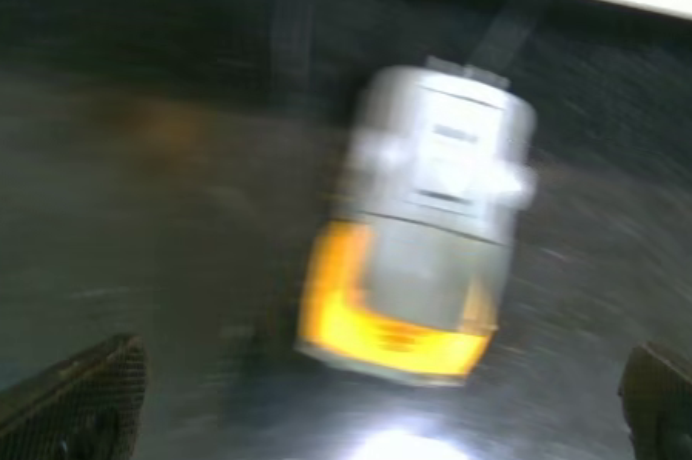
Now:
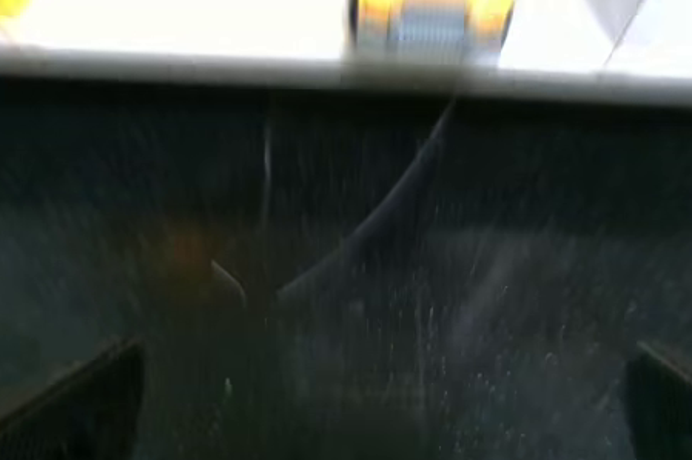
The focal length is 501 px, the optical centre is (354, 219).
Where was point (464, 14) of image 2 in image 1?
out of view
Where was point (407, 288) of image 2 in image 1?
hidden
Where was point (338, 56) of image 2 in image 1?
out of view
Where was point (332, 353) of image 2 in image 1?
hidden
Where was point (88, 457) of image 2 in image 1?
on the gripper
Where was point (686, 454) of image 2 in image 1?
on the gripper
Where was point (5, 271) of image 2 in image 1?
out of view
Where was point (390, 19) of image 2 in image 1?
out of view
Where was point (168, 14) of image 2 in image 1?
out of view
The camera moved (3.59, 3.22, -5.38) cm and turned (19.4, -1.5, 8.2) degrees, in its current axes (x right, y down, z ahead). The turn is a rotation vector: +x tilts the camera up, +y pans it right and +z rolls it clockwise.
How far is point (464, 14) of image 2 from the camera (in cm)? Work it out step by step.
In image 1: out of view, so can't triangulate
Depth ≈ 19.4 cm
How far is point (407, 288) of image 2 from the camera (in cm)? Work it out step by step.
In image 1: hidden, so can't triangulate
Depth ≈ 27.1 cm
